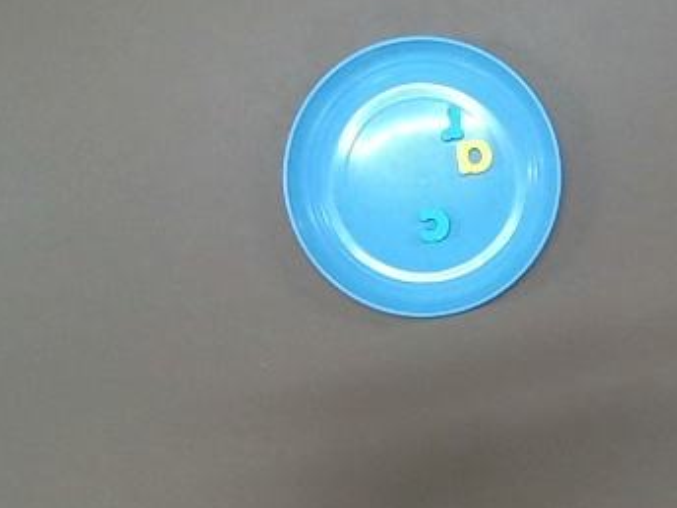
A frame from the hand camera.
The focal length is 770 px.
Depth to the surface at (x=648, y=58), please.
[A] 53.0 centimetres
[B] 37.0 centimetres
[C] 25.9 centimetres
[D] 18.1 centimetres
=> A
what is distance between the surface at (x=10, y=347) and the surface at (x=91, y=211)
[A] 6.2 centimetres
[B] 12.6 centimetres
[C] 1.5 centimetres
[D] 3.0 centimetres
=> B
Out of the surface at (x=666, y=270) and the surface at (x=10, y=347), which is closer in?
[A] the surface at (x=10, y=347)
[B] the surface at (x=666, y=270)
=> B
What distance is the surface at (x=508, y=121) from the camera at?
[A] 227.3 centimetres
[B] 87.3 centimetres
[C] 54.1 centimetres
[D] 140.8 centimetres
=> C
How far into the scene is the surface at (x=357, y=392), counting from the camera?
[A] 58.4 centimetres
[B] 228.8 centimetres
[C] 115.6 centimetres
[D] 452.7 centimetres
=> A
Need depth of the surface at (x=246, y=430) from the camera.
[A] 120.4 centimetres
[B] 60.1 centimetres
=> B
